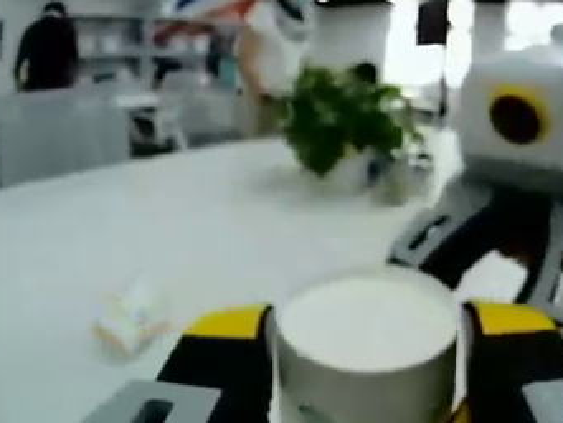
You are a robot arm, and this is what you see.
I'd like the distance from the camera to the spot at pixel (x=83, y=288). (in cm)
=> 48.0
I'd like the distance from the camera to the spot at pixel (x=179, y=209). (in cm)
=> 77.9
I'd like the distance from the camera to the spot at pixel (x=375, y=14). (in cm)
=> 544.2
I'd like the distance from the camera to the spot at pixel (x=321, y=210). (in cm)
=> 78.2
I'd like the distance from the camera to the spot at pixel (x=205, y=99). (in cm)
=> 279.5
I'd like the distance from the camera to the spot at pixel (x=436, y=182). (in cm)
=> 95.2
